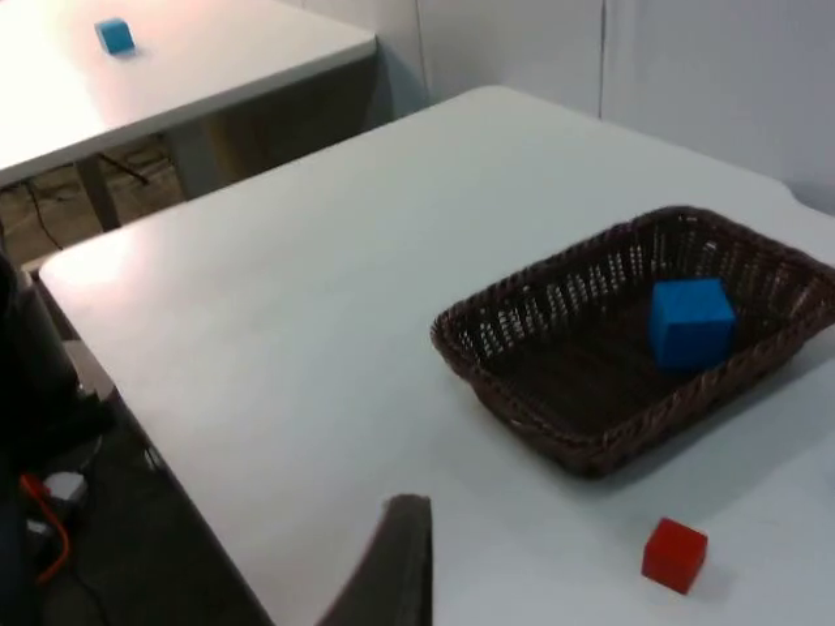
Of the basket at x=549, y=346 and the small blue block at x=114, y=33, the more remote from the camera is the small blue block.
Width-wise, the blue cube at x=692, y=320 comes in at 6.4 centimetres.
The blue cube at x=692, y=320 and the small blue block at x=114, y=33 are 126.6 centimetres apart.
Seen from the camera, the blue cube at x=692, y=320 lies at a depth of 60.1 centimetres.
